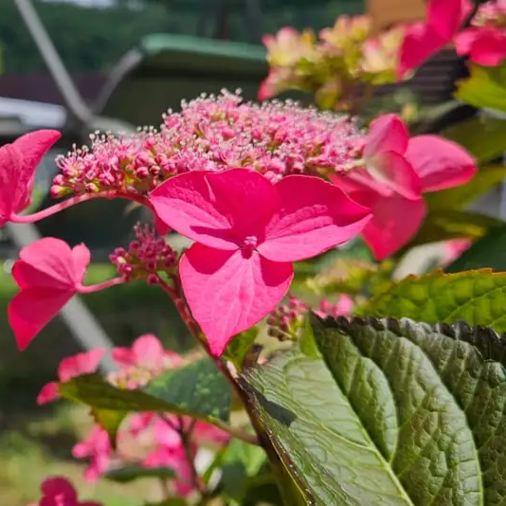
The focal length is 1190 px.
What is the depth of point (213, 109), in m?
0.274
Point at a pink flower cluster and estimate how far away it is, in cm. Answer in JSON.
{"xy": [204, 203], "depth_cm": 24.1}
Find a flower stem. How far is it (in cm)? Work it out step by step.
Pixel: (78, 201)
Edge pixels: (10, 218), (146, 197)
Span in pixels = sqrt((146 - 10)^2 + (218 - 197)^2) = 138 px
Real span: about 3.0 cm
Distance = focal length * real span / span in pixels = 1190 * 3.0 / 138 = 25.9 cm
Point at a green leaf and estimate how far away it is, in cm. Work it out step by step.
Pixel: (157, 394)
Edge pixels: (63, 396), (231, 392)
Span in pixels = sqrt((231 - 63)^2 + (396 - 392)^2) = 168 px
Real span: about 4.3 cm
Distance = focal length * real span / span in pixels = 1190 * 4.3 / 168 = 30.5 cm
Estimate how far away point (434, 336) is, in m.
0.250
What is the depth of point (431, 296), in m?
0.280
